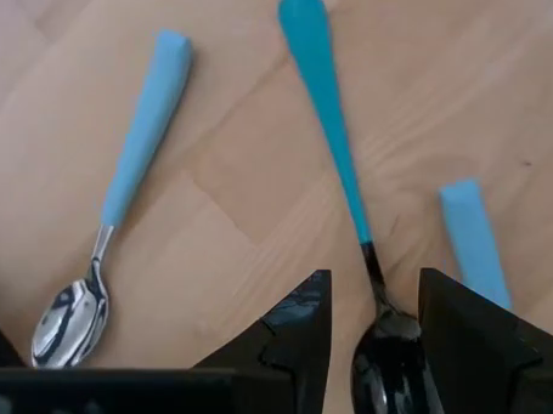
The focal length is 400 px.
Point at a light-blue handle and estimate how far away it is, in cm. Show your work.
Pixel: (171, 58)
Endpoints: (117, 224), (179, 34)
Size in the image = √((179 - 117)² + (224 - 34)²) = 200 px
Actual size ≈ 9.1 cm
Distance from the camera = focal length × actual size / size in the image = 400 × 9.1 / 200 = 18.2 cm
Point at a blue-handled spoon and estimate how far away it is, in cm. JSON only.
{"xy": [74, 319], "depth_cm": 17.3}
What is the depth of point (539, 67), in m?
0.15
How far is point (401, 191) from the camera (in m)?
0.16
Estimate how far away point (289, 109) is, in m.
0.17
